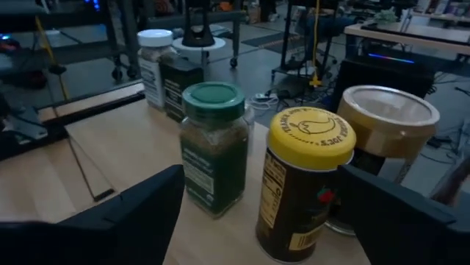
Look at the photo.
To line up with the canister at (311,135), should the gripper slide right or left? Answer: right
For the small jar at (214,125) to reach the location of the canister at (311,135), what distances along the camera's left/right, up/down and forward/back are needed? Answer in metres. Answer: 0.055 m to the right, then 0.006 m down, then 0.038 m back
